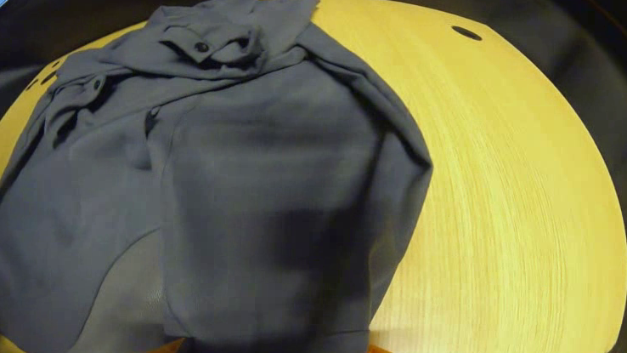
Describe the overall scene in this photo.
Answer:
A dark grey-blue piece of clothing with buttons lies loosely folded and rumpled on a yellowish wood-grain surface. The view is distorted so the surface's edges look curved, and the area beyond them is dark.
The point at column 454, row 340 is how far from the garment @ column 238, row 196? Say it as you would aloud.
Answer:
one hundred eighty millimetres
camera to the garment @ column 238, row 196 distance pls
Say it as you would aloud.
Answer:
one hundred sixty-eight millimetres
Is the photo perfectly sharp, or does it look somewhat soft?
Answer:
It looks somewhat soft, with fine details a little blurred.
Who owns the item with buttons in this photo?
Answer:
The photo gives no way to tell who owns it.
